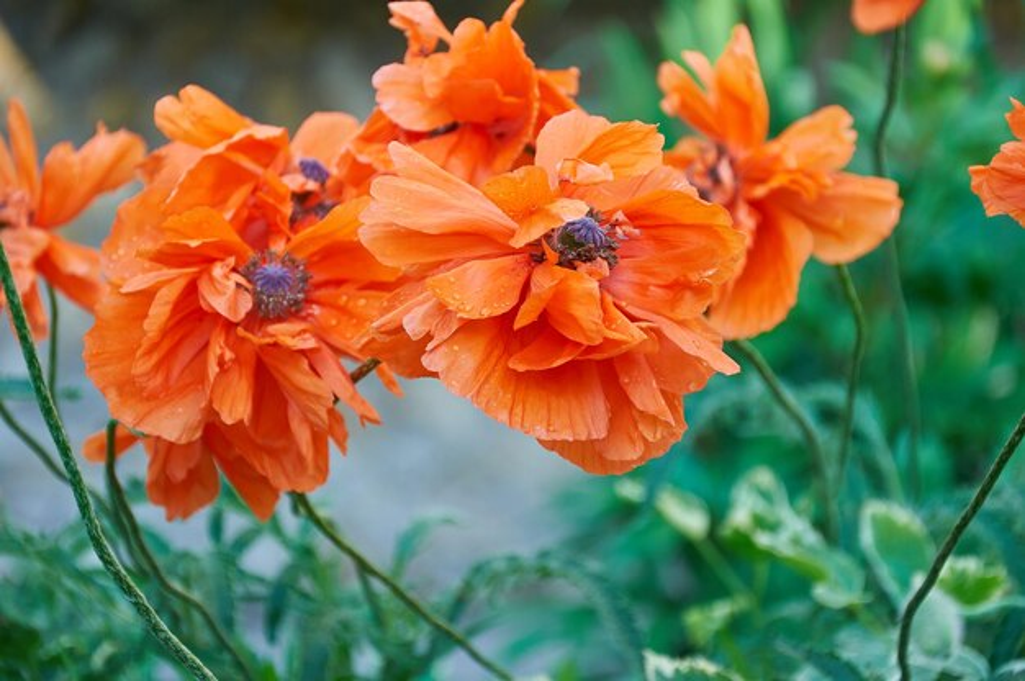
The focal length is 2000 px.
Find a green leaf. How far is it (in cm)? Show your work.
Position in the image: (790, 539)
Edge pixels: (734, 488), (860, 601)
Apparent span = √((860 - 734)² + (601 - 488)²) = 169 px
Real span ≈ 7.0 cm
Distance = focal length · real span / apparent span = 2000 · 7.0 / 169 = 82.8 cm
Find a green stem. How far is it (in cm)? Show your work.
Position in the image: (896, 262)
Edge pixels: (896, 30), (912, 498)
Apparent span = √((912 - 896)² + (498 - 30)²) = 468 px
Real span ≈ 17.7 cm
Distance = focal length · real span / apparent span = 2000 · 17.7 / 468 = 75.6 cm
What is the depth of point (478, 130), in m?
0.611
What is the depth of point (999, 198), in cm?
54.8
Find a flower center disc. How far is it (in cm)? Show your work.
Position in the image: (277, 284)
Edge pixels: (262, 252), (290, 313)
Apparent span = √((290 - 262)² + (313 - 252)²) = 67 px
Real span ≈ 2.0 cm
Distance = focal length · real span / apparent span = 2000 · 2.0 / 67 = 59.7 cm
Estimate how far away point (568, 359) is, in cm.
54.1
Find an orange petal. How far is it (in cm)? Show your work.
Position in the image: (519, 390)
Edge pixels: (434, 347), (606, 424)
Apparent span = √((606 - 434)² + (424 - 347)²) = 188 px
Real span ≈ 5.1 cm
Distance = focal length · real span / apparent span = 2000 · 5.1 / 188 = 54.3 cm
